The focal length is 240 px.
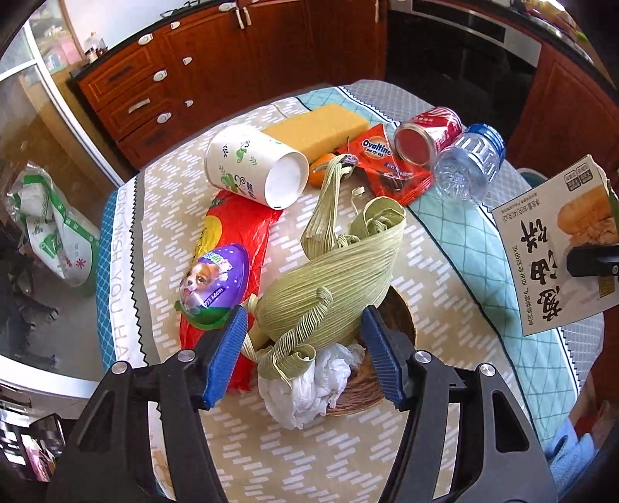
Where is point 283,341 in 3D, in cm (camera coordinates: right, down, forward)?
(-0.9, 4.2, 10.6)

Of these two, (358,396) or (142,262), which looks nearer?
(358,396)

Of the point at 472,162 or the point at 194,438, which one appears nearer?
the point at 194,438

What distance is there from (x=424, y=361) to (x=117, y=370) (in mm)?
109

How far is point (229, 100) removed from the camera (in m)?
1.040

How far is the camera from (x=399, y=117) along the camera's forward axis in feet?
0.964

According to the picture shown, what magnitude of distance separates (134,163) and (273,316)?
1354mm

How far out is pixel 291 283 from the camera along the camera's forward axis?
0.398 feet

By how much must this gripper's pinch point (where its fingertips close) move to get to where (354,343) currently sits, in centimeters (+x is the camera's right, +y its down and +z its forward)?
(3.6, 2.8, 2.0)

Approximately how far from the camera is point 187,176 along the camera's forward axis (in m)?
0.283

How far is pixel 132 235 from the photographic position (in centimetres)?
24.7

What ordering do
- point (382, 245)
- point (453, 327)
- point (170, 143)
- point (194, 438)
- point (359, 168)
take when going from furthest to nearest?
point (170, 143) → point (359, 168) → point (453, 327) → point (382, 245) → point (194, 438)

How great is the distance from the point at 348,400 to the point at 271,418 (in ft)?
0.211

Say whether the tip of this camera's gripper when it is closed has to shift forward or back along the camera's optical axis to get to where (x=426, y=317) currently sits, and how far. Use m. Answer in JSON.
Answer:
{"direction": "forward", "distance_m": 0.036}

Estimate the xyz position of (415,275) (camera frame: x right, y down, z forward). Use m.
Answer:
(0.096, 0.020, 0.185)

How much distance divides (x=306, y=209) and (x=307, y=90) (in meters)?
1.351

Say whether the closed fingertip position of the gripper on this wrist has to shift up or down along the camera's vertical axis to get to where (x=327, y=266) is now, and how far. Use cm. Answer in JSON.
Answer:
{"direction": "up", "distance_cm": 2.7}

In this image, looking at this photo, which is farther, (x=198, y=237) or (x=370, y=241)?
(x=198, y=237)

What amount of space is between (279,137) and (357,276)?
7.40 inches

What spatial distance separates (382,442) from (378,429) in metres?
0.012

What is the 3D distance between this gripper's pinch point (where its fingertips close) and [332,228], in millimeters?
51

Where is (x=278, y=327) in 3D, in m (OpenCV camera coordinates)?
(-0.012, 0.038, 0.115)

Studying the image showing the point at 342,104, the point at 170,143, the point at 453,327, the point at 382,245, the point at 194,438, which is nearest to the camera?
the point at 194,438

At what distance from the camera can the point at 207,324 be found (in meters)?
0.152

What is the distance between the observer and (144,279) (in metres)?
0.213

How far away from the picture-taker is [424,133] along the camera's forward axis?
0.196 metres

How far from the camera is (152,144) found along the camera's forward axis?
983 mm
